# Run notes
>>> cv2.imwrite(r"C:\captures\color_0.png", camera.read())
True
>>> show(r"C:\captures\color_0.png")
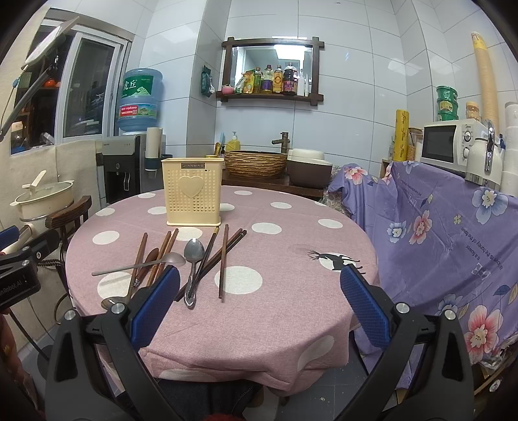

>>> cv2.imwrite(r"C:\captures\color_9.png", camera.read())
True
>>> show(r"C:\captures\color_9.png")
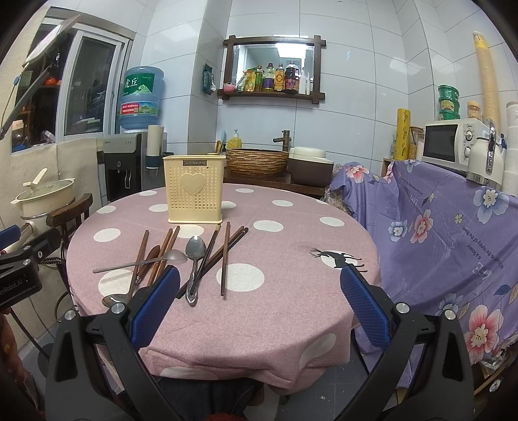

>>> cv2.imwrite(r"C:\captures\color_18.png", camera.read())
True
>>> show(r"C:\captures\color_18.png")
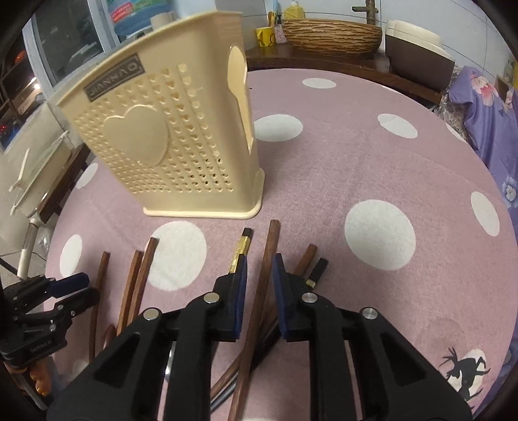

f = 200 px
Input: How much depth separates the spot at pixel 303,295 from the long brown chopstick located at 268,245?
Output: Around 7 cm, I think.
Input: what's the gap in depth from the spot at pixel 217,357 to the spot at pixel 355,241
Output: The spot at pixel 355,241 is 4 cm farther back.
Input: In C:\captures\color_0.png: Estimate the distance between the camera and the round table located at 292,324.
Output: The depth is 21 cm.
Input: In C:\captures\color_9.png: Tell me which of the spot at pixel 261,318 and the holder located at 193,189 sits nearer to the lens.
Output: The spot at pixel 261,318 is closer to the camera.
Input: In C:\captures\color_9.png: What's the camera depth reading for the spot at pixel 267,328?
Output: 20 cm or so.
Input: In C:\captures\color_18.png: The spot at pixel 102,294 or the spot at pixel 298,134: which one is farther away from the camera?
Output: The spot at pixel 298,134 is deeper.
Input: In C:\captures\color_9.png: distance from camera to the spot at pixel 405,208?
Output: 85 cm.
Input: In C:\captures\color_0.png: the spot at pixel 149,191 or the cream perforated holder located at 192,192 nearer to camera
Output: It looks like the cream perforated holder located at 192,192 is nearer.
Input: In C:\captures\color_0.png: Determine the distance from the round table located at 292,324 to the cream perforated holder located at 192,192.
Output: About 34 cm.
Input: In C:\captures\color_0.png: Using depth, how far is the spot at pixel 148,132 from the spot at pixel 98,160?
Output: I'd say 42 cm.
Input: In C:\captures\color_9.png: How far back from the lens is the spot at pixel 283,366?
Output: 17 cm.
